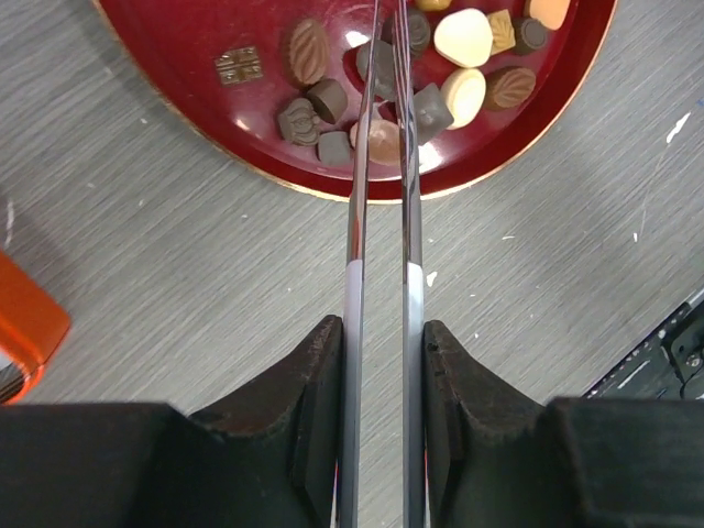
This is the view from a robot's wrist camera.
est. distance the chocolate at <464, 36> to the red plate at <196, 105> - 15 cm
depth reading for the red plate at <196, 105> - 25 cm
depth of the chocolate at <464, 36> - 27 cm
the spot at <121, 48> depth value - 24 cm
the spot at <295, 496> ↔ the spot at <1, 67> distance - 26 cm
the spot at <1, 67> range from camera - 23 cm
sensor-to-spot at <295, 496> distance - 7 cm
